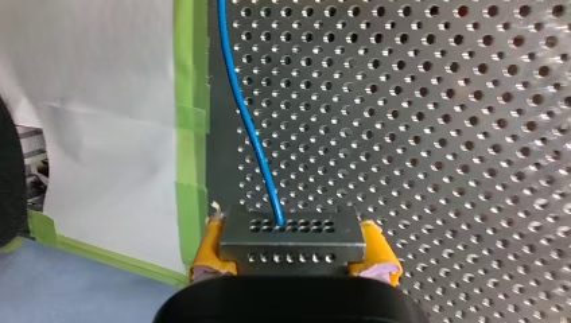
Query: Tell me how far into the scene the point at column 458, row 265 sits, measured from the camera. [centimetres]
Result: Around 35.1 centimetres.
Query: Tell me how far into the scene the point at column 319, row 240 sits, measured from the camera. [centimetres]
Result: Around 11.1 centimetres.
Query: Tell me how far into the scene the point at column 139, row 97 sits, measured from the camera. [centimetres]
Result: Around 44.5 centimetres.
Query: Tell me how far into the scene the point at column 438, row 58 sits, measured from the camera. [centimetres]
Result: Around 30.6 centimetres.
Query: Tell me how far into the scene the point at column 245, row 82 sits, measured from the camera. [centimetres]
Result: Around 38.3 centimetres.
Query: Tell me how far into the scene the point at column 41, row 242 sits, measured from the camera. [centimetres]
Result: Around 61.4 centimetres.
